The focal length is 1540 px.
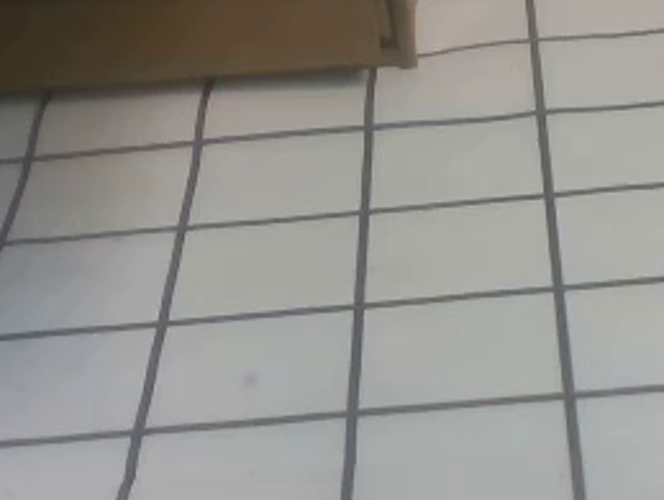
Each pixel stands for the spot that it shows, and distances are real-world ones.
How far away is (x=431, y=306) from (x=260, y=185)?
0.244 feet

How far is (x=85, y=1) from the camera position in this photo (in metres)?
0.45

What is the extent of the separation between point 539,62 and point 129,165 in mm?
122

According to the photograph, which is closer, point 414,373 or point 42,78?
point 414,373

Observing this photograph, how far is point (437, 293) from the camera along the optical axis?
0.37 metres

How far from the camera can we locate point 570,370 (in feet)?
1.12

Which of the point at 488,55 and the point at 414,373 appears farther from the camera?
the point at 488,55

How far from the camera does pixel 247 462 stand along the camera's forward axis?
1.087 ft

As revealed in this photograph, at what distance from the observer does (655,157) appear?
40.8 centimetres

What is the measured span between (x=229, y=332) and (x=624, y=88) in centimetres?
14.2

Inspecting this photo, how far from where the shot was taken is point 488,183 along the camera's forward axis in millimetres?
408

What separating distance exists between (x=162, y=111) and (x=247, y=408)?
13.8cm

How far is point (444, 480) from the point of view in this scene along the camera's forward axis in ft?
1.04

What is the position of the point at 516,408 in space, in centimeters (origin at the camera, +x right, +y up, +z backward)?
(4.0, -3.4, -33.4)

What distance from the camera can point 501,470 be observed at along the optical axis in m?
0.32

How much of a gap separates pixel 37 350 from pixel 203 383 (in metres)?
0.04

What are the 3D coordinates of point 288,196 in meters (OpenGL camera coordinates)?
(-0.011, 0.014, -0.414)

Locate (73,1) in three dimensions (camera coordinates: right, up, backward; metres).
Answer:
(-0.072, 0.069, -0.452)

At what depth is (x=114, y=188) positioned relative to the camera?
0.43 meters

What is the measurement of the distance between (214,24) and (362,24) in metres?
0.04
